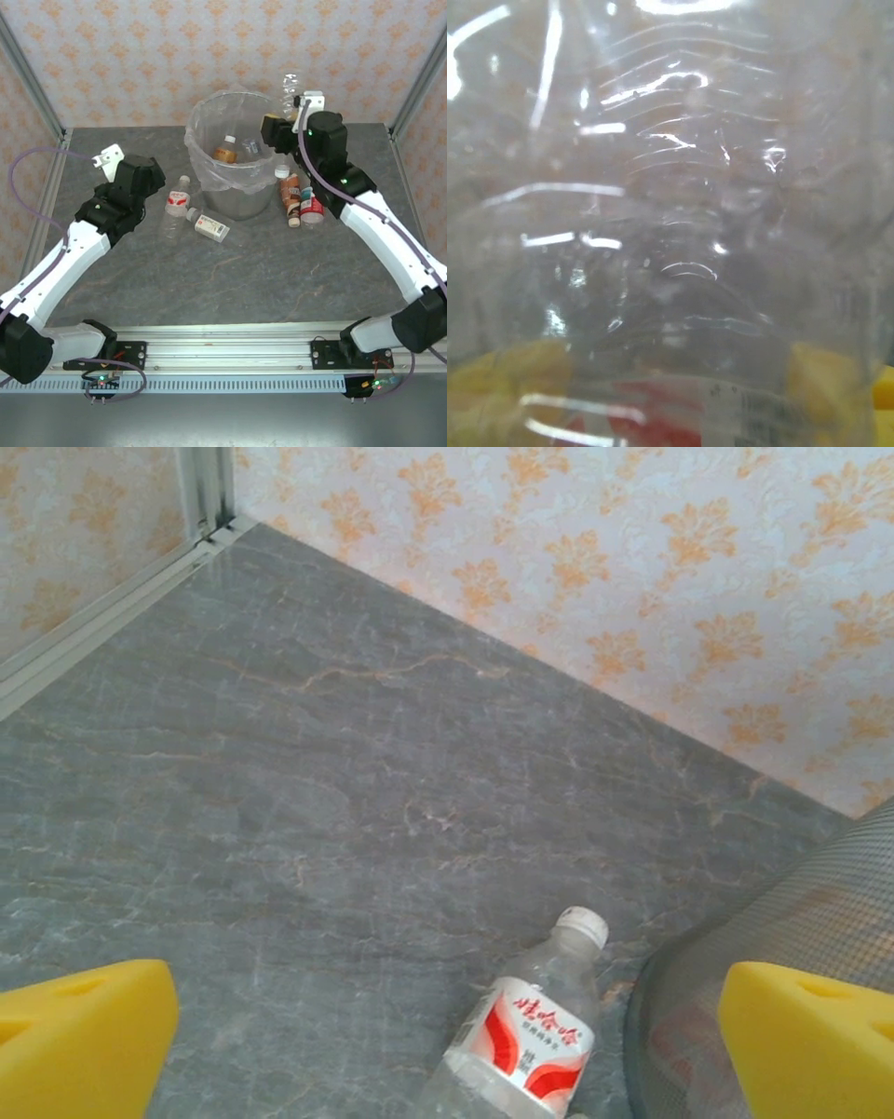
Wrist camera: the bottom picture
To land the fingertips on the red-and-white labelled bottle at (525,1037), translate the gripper 2 in to the right, 7 in down and 5 in forward.
